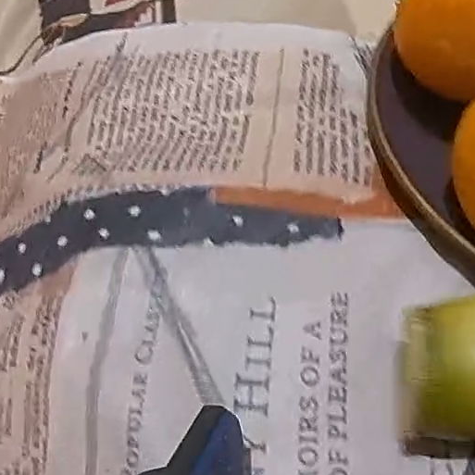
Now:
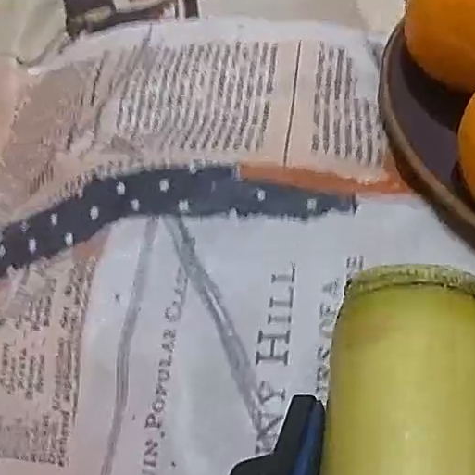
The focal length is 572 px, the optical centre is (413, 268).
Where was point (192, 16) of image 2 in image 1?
[169, 20]
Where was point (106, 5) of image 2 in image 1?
[82, 9]
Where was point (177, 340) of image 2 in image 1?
[148, 385]
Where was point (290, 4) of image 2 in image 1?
[274, 5]
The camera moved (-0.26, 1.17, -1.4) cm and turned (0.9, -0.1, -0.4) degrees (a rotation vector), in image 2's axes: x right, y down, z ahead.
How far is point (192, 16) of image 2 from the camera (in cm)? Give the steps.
Match in image 1: (169, 20)
Lens distortion: too large to triangulate
Depth ≈ 22.9 cm
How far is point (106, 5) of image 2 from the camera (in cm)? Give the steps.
Match in image 1: (82, 9)
Lens distortion: too large to triangulate
Depth ≈ 24.6 cm
